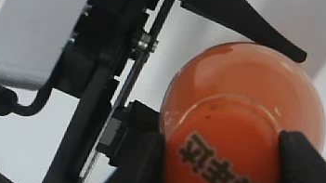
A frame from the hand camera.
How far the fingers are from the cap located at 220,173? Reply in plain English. The cap located at 220,173 is 0.010 m away.
